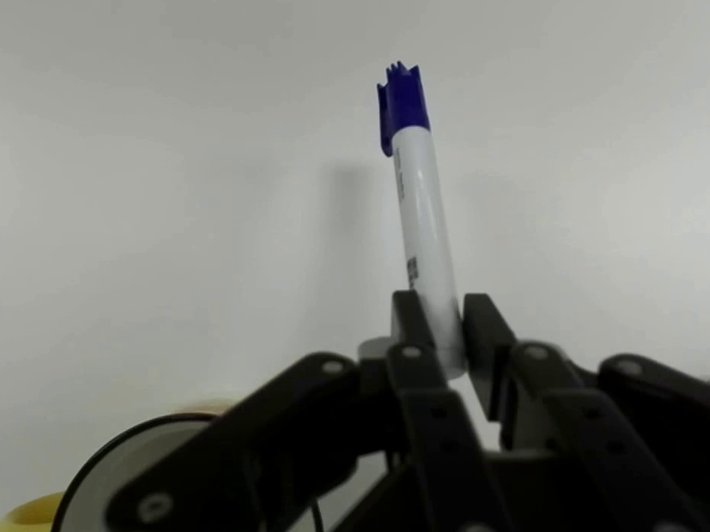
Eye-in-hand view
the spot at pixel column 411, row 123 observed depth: 20 centimetres.
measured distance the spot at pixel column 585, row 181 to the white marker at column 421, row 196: 17 centimetres.
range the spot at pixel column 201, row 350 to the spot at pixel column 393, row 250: 11 centimetres.
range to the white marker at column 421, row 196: 19 centimetres.
